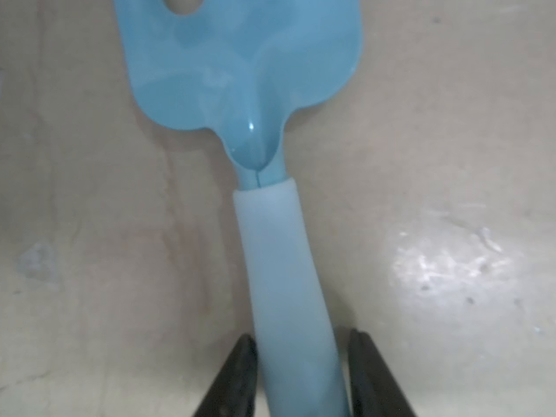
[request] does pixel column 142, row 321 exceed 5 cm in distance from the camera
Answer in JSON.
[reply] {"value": true}
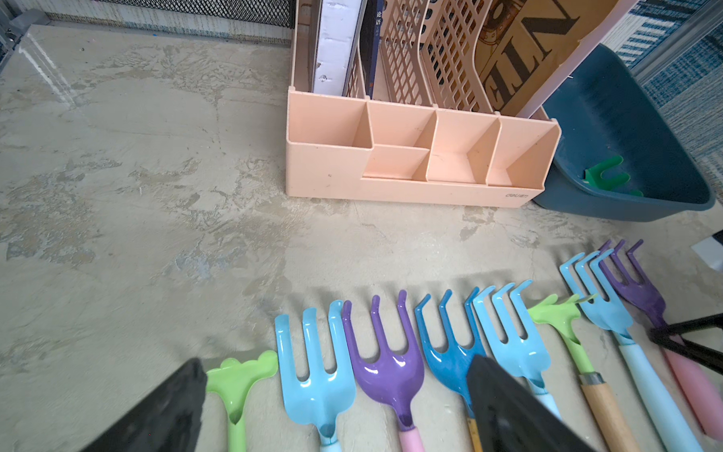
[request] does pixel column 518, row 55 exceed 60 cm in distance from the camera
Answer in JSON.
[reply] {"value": false}
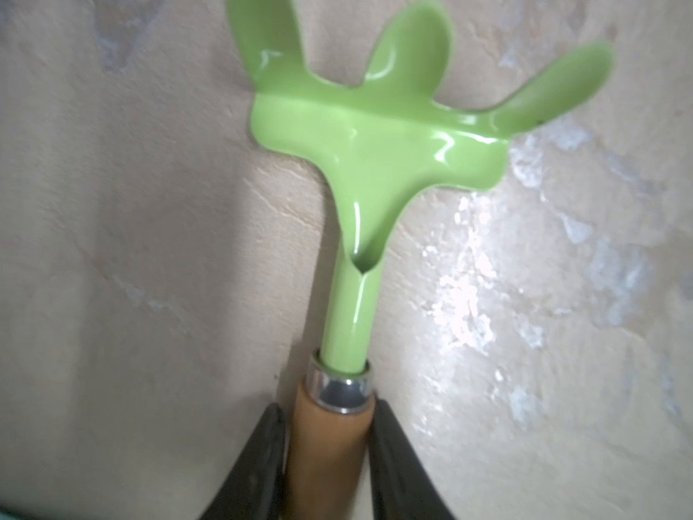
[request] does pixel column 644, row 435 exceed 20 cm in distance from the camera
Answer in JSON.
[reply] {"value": false}
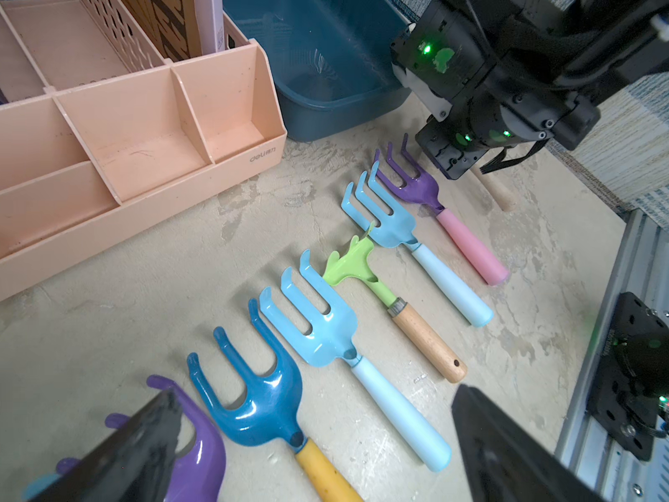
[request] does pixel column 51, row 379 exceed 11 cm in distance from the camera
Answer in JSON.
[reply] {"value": true}
